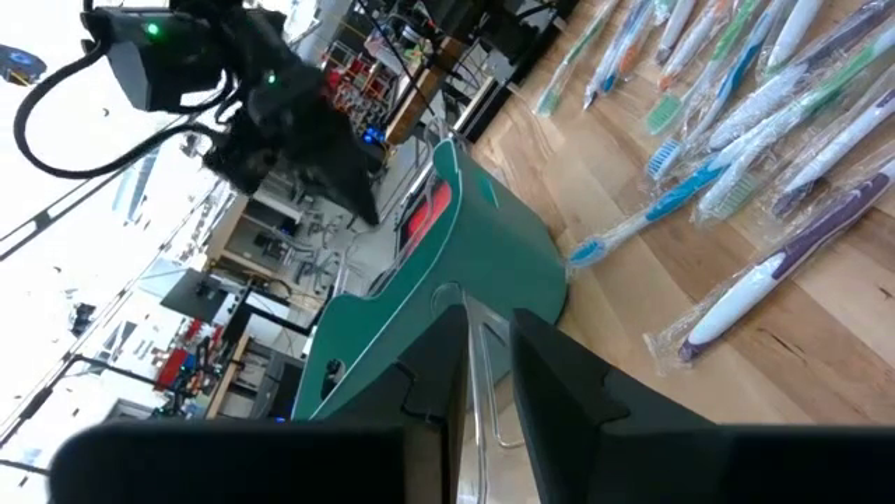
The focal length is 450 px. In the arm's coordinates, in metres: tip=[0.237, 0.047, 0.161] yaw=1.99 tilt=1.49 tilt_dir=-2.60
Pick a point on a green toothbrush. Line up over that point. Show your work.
Green toothbrush: at (666, 111)
Spot straight below the gripper: below the image
Gap right in the image ≈ 0.085 m
Gap up in the image ≈ 0.273 m
Image right, in the arm's axes = (cos(yaw), sin(yaw)) = (cos(1.99), sin(1.99)) = (-0.407, 0.913)
Image up, in the arm's axes = (-sin(yaw), cos(yaw)) = (-0.913, -0.407)
Move = gap right · image right + gap up · image up = 0.085 · (-0.407, 0.913) + 0.273 · (-0.913, -0.407) = (-0.284, -0.034) m
Target = tip + move = (0.237, 0.047) + (-0.284, -0.034) = (-0.047, 0.013) m
Length of the move = √((-0.284)² + (-0.034)²) = 0.286 m
Lined up before the move (within 0.02 m)? 0.286 ≥ 0.02, so no
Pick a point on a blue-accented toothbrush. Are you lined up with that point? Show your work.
Blue-accented toothbrush: at (790, 81)
Spot straight below the gripper: below the image
Gap right in the image ≈ 0.128 m
Gap up in the image ≈ 0.186 m
Image right, in the arm's axes = (cos(yaw), sin(yaw)) = (cos(1.99), sin(1.99)) = (-0.407, 0.913)
Image up, in the arm's axes = (-sin(yaw), cos(yaw)) = (-0.913, -0.407)
Move = gap right · image right + gap up · image up = 0.128 · (-0.407, 0.913) + 0.186 · (-0.913, -0.407) = (-0.222, 0.041) m
Target = tip + move = (0.237, 0.047) + (-0.222, 0.041) = (0.015, 0.088) m
Length of the move = √((-0.222)² + 0.041²) = 0.226 m
Lined up (within 0.02 m)? 0.226 ≥ 0.02, so no
